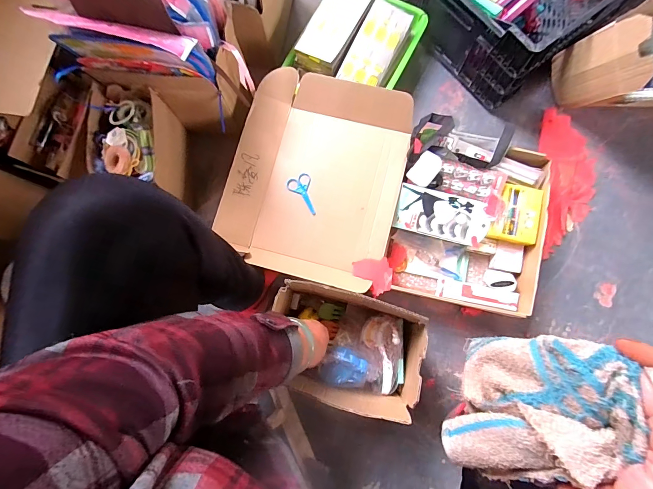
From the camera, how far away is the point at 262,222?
683 millimetres

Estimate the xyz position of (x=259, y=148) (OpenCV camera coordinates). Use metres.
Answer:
(-0.137, -0.197, 0.700)

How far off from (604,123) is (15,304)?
1.079 meters

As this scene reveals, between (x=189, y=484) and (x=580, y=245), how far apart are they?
0.837 metres

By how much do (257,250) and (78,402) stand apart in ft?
1.571

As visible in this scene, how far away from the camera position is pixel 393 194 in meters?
0.687

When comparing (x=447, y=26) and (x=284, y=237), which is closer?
(x=284, y=237)

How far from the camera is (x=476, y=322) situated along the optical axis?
2.346 feet

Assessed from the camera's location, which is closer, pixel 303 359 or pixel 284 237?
pixel 303 359

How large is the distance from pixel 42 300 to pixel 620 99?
0.949 m

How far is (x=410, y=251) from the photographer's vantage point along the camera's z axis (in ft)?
2.412

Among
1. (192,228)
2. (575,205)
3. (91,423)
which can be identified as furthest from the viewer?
(575,205)

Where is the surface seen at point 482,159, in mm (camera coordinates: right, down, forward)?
(312, -169, 681)

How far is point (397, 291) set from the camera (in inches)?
28.17

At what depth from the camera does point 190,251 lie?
0.371 metres

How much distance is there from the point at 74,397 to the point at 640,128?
106.7cm

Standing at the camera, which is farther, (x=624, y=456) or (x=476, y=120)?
(x=476, y=120)

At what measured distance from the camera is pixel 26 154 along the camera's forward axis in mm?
631

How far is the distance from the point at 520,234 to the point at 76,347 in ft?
2.355

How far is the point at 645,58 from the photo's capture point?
1.920ft

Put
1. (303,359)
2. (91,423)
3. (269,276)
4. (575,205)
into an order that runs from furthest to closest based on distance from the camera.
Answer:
(575,205) > (269,276) > (303,359) > (91,423)

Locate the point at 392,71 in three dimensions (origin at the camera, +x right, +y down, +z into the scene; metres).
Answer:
(0.145, -0.382, 0.754)

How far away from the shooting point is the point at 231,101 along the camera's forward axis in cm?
70.6
